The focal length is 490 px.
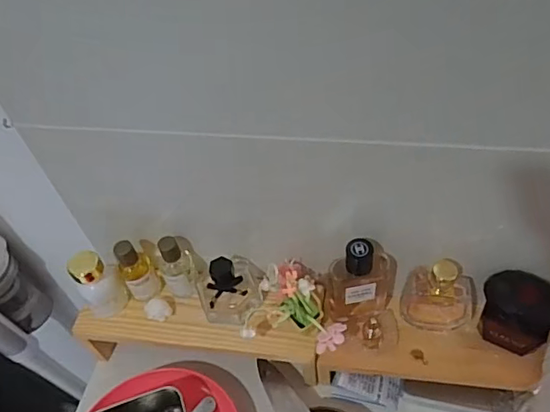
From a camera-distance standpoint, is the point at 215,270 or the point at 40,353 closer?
the point at 215,270

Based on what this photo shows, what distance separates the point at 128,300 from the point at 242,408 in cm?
19.6

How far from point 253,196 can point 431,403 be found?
0.322 m

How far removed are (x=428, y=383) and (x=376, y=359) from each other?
0.252 feet

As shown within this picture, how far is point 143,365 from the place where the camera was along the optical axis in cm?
68.6

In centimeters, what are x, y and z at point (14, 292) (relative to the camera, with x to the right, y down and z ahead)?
(-38.0, 12.7, 74.7)

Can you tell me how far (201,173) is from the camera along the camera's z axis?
1.918 ft

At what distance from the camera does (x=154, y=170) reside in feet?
1.923

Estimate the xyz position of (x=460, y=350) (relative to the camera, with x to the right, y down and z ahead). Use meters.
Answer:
(0.224, 0.175, 0.580)

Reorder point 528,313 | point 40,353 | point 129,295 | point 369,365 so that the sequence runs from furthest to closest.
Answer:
point 40,353 > point 129,295 > point 369,365 > point 528,313

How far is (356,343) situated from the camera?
1.886ft

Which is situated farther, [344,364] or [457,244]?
[344,364]

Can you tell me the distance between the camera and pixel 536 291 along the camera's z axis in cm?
49.3

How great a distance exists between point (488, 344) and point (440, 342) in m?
0.056

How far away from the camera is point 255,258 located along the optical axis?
0.605 meters

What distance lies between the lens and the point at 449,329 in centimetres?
57.4

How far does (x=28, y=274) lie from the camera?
0.773 m

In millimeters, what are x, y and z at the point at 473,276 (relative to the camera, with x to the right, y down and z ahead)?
(229, 82, 551)

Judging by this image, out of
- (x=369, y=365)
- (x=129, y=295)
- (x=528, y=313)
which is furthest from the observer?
(x=129, y=295)

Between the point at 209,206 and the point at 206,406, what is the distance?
0.806 ft

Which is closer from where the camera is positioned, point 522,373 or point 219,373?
point 522,373

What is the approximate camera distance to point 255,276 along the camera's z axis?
596 millimetres

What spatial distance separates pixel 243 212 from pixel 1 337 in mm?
442
